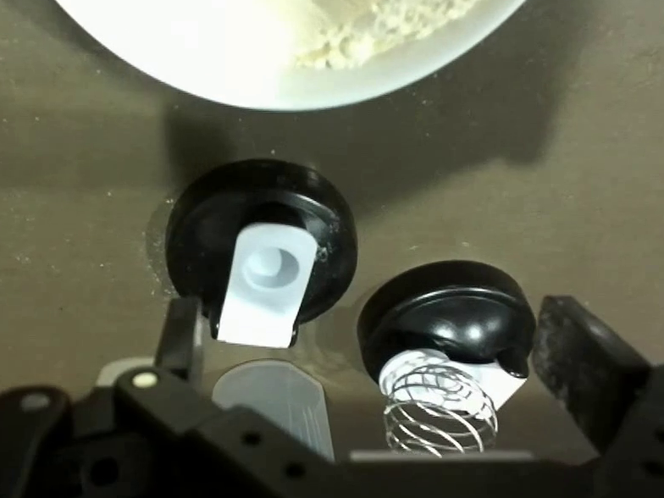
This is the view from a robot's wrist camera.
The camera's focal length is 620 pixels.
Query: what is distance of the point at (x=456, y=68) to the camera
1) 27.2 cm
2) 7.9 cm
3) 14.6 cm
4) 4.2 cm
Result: 1
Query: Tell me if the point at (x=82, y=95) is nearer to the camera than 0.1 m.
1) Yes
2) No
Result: 2
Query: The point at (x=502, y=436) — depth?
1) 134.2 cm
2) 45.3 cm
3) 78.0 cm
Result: 2
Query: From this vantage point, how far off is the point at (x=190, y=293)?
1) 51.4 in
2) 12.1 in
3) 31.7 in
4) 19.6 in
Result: 2
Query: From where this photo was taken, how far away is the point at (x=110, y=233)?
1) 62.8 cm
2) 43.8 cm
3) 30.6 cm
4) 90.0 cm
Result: 3
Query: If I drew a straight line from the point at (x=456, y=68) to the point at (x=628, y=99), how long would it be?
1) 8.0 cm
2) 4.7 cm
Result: 1
